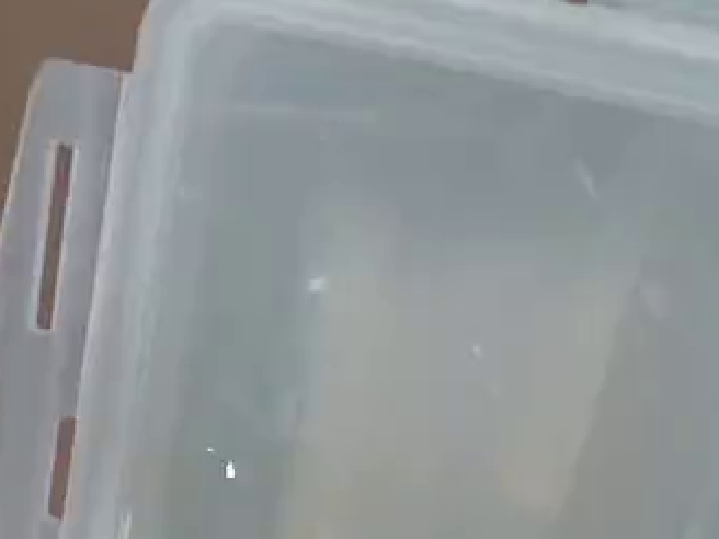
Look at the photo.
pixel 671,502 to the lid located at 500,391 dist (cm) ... 7
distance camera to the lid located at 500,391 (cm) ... 29
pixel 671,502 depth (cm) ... 28
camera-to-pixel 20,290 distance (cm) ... 28
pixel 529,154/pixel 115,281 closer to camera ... pixel 115,281
